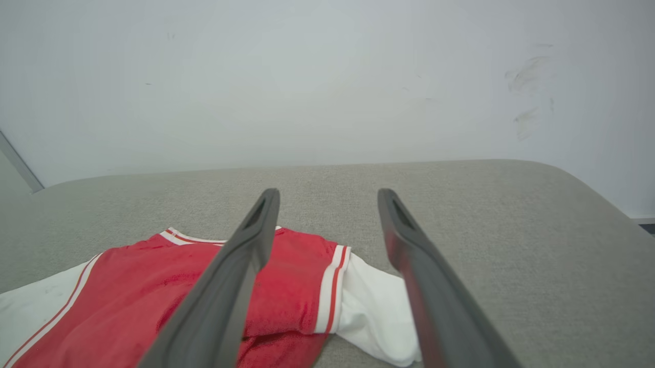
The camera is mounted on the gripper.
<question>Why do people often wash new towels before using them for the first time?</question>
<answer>Washing removes leftover dye and finishing chemicals and helps the towels absorb water better.</answer>
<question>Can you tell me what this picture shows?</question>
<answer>Two dark gripper fingers reach over a grey surface where a red and white piece of clothing lies in front of a pale wall.</answer>
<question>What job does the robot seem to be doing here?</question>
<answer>Handling or folding clothing</answer>
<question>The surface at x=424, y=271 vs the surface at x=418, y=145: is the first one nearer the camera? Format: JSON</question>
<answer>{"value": true}</answer>
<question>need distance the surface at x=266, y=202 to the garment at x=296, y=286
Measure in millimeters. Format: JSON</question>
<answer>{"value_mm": 123}</answer>
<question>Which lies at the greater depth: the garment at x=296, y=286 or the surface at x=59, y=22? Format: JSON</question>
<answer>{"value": "surface at x=59, y=22"}</answer>
